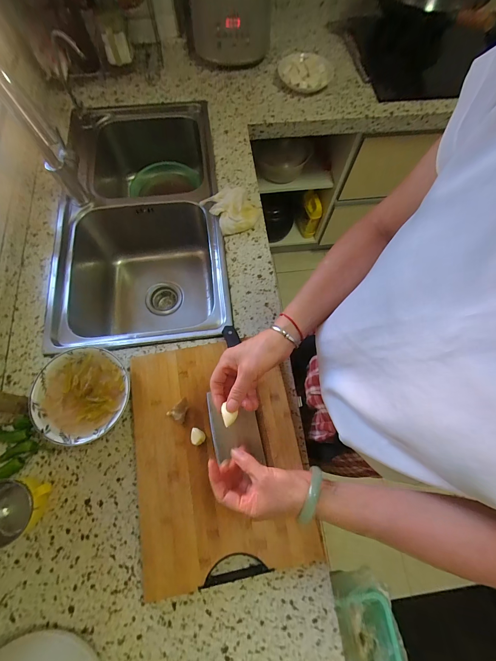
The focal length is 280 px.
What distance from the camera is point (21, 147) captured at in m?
0.66

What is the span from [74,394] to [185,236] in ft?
1.71

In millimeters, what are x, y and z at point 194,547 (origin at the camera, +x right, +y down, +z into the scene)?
(-88, 354, 449)

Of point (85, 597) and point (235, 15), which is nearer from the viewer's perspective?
point (85, 597)

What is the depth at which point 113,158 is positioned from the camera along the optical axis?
87.6 cm

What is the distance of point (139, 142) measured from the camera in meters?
0.87

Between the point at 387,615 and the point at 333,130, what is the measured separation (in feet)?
3.94

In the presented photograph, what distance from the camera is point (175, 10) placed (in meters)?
0.80

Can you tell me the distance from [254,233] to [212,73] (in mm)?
628

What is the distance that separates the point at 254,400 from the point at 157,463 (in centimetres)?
23.3

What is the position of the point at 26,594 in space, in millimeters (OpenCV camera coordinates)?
(-359, 427, 445)

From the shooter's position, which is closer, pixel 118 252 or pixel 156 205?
pixel 156 205

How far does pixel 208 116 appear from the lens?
31.44 inches

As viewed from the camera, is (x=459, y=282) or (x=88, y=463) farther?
(x=88, y=463)

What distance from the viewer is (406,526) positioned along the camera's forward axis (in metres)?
0.30

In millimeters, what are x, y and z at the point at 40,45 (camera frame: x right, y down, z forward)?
(-522, -717, 691)

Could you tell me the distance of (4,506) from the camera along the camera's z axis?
476 millimetres

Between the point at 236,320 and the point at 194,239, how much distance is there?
367 millimetres

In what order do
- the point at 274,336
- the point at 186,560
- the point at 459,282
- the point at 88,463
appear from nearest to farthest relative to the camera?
the point at 459,282, the point at 274,336, the point at 186,560, the point at 88,463

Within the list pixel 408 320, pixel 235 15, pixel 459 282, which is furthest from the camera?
pixel 235 15

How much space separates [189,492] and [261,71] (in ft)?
3.88

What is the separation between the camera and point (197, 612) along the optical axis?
44.2 centimetres

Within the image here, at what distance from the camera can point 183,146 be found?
2.857 feet
